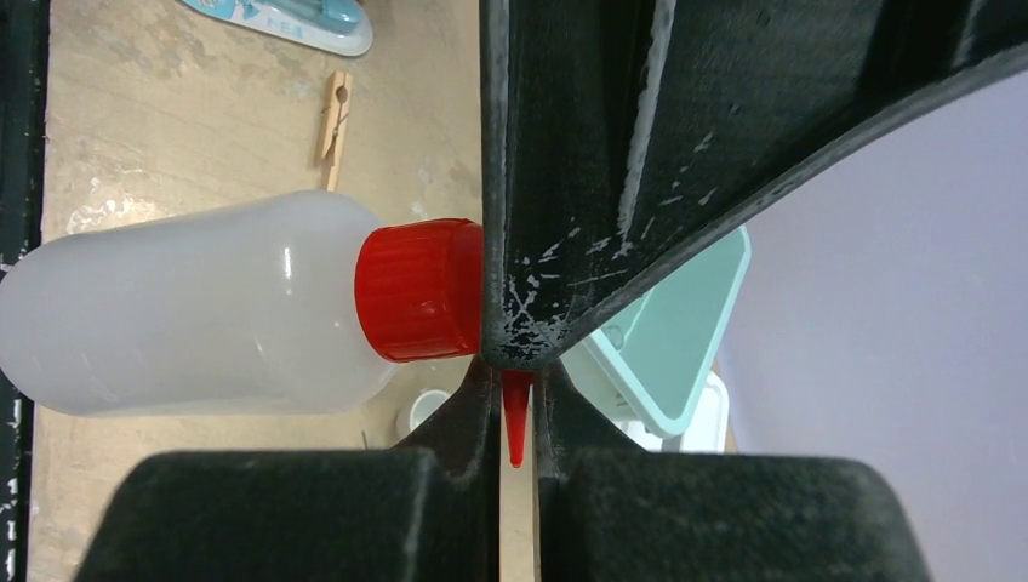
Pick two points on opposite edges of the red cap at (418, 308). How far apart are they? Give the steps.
Real span ~ 3.1 cm
Edge pixels: (418, 223), (418, 359)
Apparent span = 359 - 223 = 136 px
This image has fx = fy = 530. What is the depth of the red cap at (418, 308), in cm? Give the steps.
Depth = focal length * real span / apparent span = 530 * 3.1 / 136 = 12.1 cm
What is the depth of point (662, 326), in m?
0.52
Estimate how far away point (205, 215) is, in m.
0.13
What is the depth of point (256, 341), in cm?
11.6
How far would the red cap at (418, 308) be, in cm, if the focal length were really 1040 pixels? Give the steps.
Depth = focal length * real span / apparent span = 1040 * 3.1 / 136 = 23.7 cm
